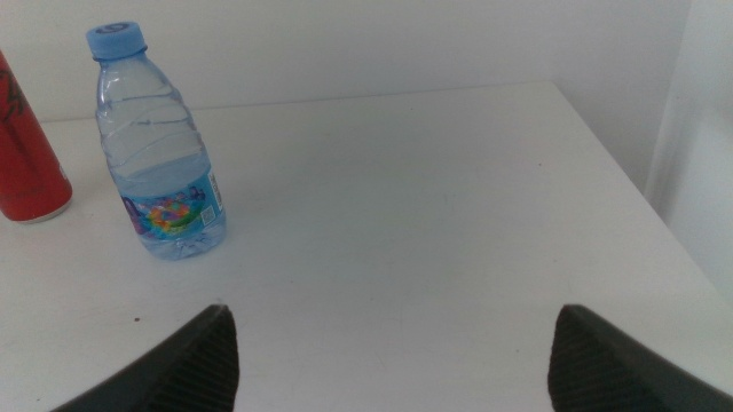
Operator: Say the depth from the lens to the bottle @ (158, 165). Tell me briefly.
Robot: Looks like 341 mm.
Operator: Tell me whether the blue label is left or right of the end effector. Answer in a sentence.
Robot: It's left for the blue label.
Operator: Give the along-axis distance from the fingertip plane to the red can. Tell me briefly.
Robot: 306 mm ahead.
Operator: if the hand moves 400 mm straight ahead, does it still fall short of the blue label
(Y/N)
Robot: N
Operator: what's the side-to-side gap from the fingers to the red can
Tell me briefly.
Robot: For the red can: 280 mm to the left.
